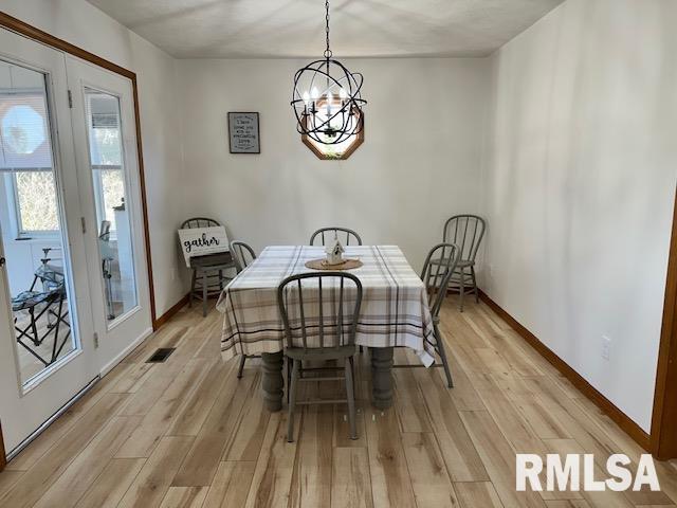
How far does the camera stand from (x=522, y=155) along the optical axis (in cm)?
373

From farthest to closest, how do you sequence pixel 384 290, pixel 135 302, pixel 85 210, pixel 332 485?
pixel 135 302
pixel 85 210
pixel 384 290
pixel 332 485

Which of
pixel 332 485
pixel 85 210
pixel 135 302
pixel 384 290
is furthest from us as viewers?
pixel 135 302

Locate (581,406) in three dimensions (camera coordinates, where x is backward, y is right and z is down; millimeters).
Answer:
(-2617, 1411, 889)

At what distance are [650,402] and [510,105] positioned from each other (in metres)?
2.74

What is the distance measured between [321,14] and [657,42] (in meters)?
2.07

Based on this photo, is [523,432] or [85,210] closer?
[523,432]

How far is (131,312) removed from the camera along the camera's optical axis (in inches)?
138

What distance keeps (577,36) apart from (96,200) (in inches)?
130

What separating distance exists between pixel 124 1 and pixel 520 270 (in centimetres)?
351

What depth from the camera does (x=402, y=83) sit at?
15.1ft

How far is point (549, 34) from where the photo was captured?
10.5 feet

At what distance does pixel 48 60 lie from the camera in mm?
2494

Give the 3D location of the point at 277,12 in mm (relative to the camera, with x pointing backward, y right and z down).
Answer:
(-3133, -423, -1682)

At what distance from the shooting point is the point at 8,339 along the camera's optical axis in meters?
2.17

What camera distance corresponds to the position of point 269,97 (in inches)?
181

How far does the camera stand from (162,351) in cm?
349

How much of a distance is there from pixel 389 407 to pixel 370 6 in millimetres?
2605

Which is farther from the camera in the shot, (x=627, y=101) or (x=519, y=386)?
(x=519, y=386)

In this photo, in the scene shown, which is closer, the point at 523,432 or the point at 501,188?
the point at 523,432

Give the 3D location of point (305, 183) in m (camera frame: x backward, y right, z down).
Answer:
(-4.76, -0.35, -0.74)

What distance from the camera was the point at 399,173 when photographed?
4770mm

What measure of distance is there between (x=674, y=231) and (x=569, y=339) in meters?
1.17
